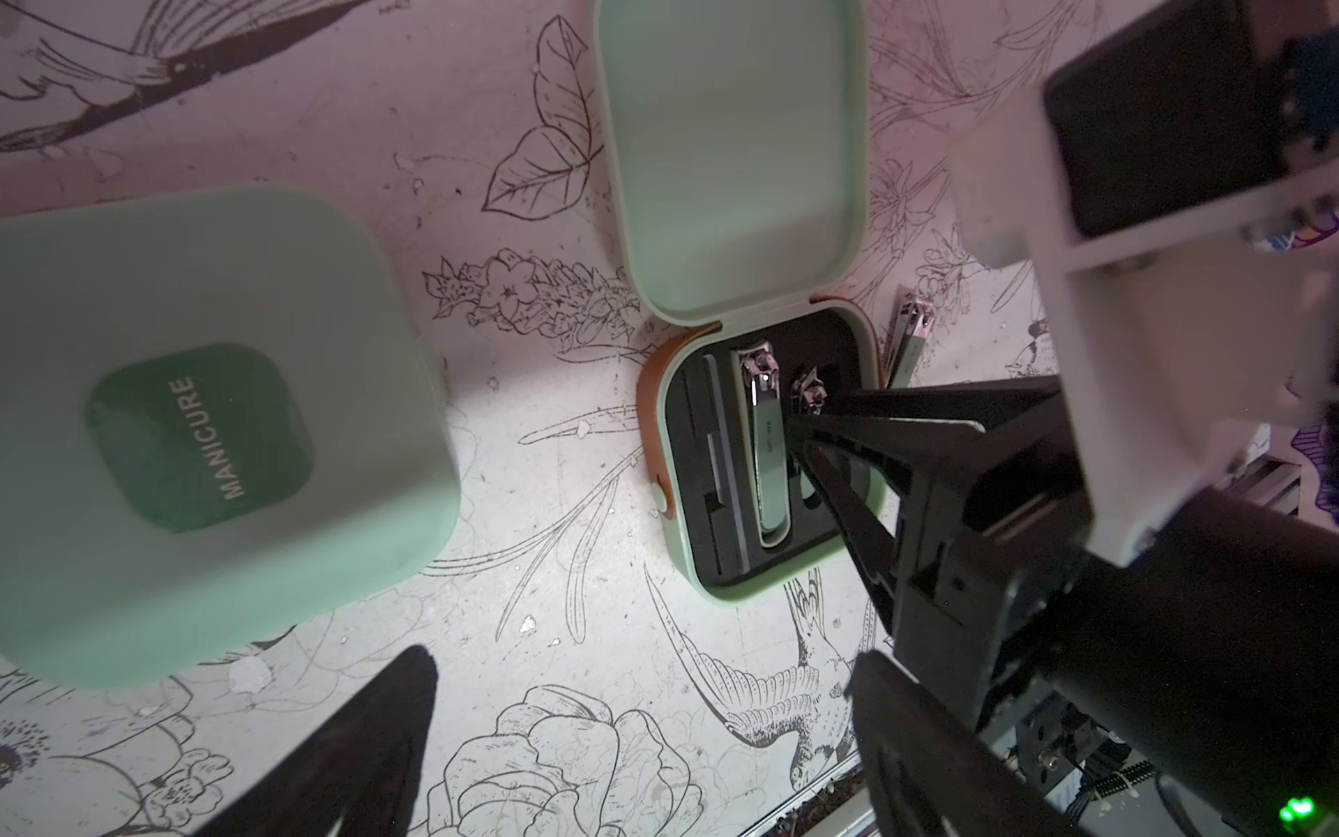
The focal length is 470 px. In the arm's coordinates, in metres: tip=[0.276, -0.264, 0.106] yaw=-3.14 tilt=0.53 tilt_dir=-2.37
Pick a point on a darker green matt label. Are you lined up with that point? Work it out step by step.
Darker green matt label: pixel (197, 428)
Going straight down, the gripper lands at: (552, 523)
Gap right in the picture ≈ -0.093 m
Gap up in the picture ≈ 0.044 m
Picture right, in the arm's axes = (cos(yaw), sin(yaw)) = (cos(-3.14), sin(-3.14)) = (-1.000, -0.002)
Picture up, in the arm's axes = (-sin(yaw), cos(yaw)) = (0.002, -1.000)
Move = gap right * picture right + gap up * picture up = -0.093 * (-1.000, -0.002) + 0.044 * (0.002, -1.000) = (0.093, -0.044) m
New position = tip + move = (0.276, -0.264) + (0.093, -0.044) = (0.369, -0.308) m
Distance to move = sqrt(0.093^2 + (-0.044)^2) = 0.103 m
Lined up (within 0.02 m)? 0.103 >= 0.02, so no
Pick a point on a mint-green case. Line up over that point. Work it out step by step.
Mint-green case: pixel (230, 469)
Going straight down, the gripper lands at: (552, 523)
Gap right in the picture ≈ -0.087 m
Gap up in the picture ≈ 0.034 m
Picture right, in the arm's axes = (cos(yaw), sin(yaw)) = (cos(-3.14), sin(-3.14)) = (-1.000, -0.002)
Picture up, in the arm's axes = (-sin(yaw), cos(yaw)) = (0.002, -1.000)
Move = gap right * picture right + gap up * picture up = -0.087 * (-1.000, -0.002) + 0.034 * (0.002, -1.000) = (0.087, -0.034) m
New position = tip + move = (0.276, -0.264) + (0.087, -0.034) = (0.363, -0.298) m
Distance to move = sqrt(0.087^2 + (-0.034)^2) = 0.093 m
Lined up to begin with (within 0.02 m)? 0.093 >= 0.02, so no
